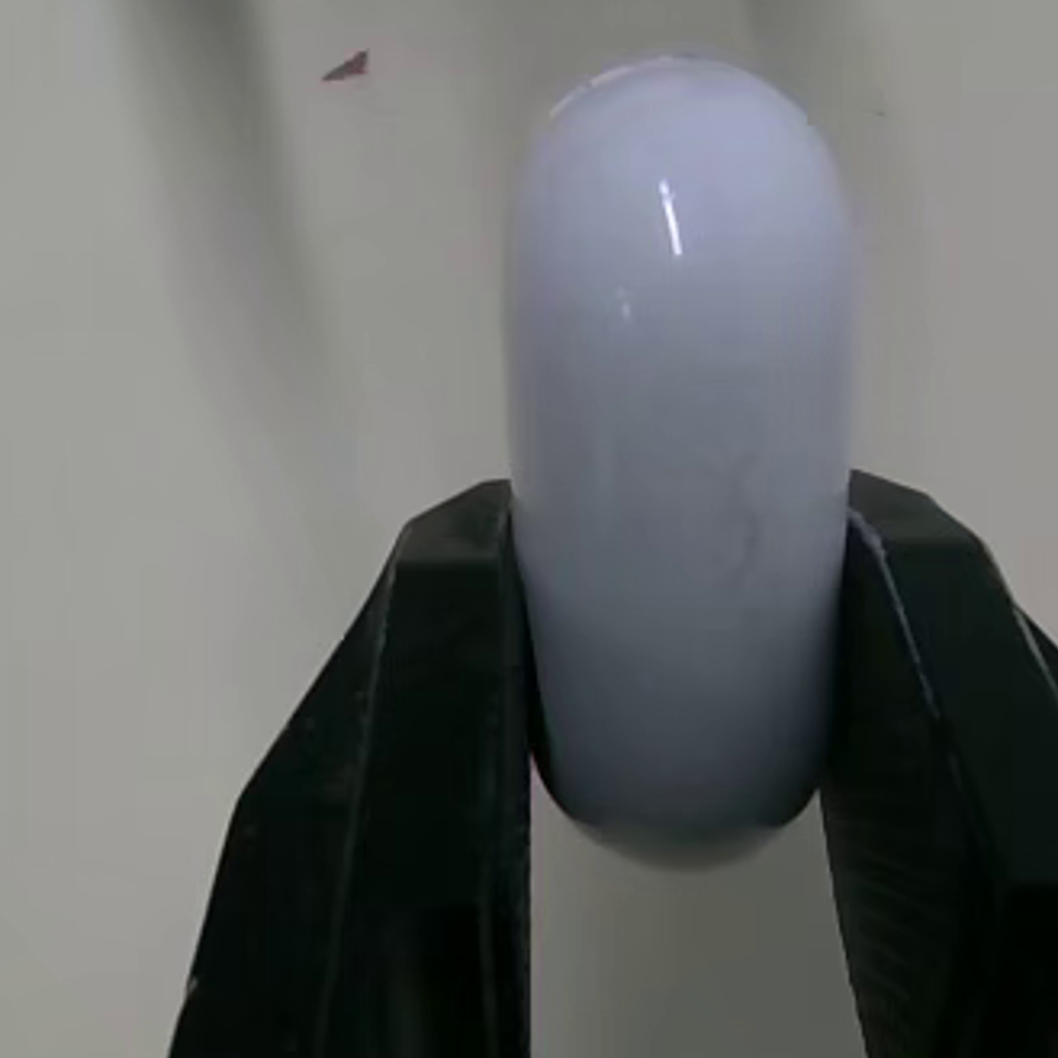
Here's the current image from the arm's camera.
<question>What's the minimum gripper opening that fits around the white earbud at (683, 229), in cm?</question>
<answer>around 2.0 cm</answer>
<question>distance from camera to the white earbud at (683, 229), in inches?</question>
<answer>around 2.8 in</answer>
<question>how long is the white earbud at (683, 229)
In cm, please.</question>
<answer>around 4.9 cm</answer>
